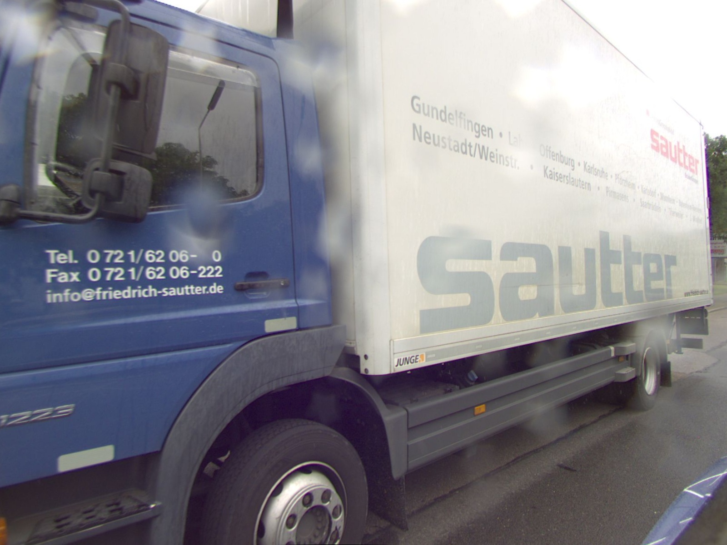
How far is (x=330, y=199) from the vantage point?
2176mm

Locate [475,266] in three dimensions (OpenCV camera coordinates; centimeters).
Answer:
(68, -3, 279)

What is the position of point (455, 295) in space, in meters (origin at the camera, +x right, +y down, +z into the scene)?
(0.53, 0.13, 2.63)

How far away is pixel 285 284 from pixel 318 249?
0.55 metres

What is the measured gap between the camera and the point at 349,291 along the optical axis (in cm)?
230

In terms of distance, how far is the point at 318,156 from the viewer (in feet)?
7.06

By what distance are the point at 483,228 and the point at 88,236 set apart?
2.19m

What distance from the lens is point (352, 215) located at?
7.55 feet

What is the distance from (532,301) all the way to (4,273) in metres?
2.96

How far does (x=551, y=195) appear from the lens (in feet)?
11.4

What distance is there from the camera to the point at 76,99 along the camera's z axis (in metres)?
2.18

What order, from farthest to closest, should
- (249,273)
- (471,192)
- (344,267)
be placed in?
(471,192) > (344,267) > (249,273)

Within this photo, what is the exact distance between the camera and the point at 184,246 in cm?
174

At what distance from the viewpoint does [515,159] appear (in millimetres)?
3118

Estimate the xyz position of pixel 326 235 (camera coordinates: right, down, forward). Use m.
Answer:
(-0.18, -0.17, 2.11)

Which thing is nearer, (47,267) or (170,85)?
(47,267)

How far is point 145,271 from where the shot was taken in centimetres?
155

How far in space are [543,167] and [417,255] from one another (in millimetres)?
1550

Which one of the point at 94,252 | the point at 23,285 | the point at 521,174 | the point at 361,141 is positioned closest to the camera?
the point at 23,285

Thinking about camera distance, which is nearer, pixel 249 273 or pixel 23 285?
pixel 23 285

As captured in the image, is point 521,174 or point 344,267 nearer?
point 344,267

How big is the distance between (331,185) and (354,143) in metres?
0.27

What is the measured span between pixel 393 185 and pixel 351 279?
494 millimetres
